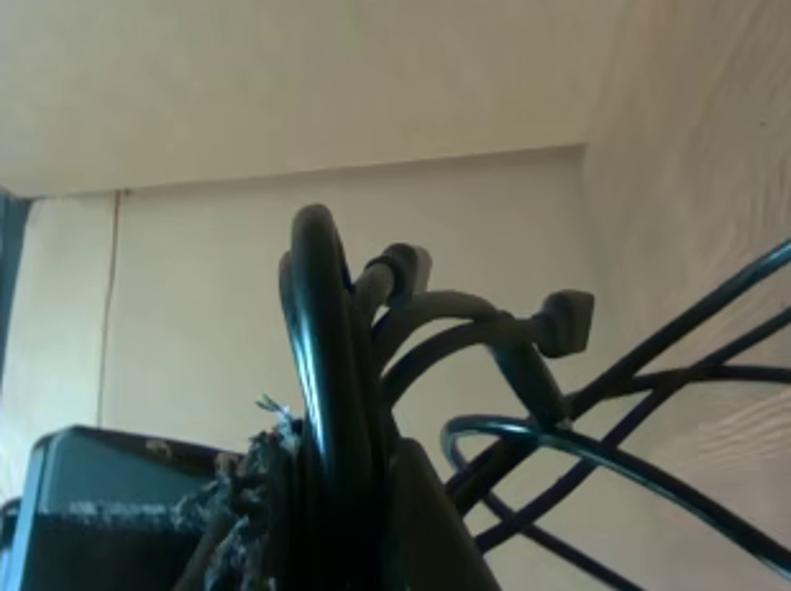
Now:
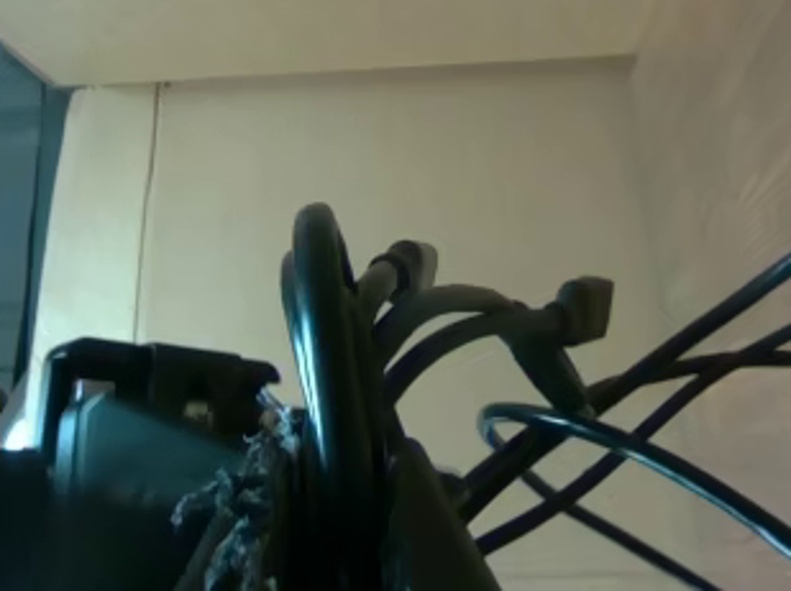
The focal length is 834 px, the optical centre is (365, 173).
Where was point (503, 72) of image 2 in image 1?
[457, 166]
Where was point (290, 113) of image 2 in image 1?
[250, 215]
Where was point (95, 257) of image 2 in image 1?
[56, 369]
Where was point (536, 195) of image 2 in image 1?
[496, 286]
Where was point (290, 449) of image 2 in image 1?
on the gripper
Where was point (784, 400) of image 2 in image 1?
[747, 483]
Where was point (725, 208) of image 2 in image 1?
[676, 292]
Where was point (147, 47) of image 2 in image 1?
[104, 156]
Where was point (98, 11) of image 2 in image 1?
[55, 124]
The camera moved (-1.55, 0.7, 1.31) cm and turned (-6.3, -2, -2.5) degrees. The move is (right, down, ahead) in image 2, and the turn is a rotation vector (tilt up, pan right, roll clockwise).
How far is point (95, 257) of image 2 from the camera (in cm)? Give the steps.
Same point in image 1: (56, 369)
Lens distortion: small
With the camera's turn undone = (56, 369) rotated by (6.3, 2, 2.5) degrees = (88, 260)
Parallax in x = 88 - 95 = -7 px, too small to triangulate
Estimated depth ≈ 120.7 cm
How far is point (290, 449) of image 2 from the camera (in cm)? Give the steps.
Same point in image 1: it moves with the camera, so can't triangulate
Estimated depth ≈ 9.1 cm
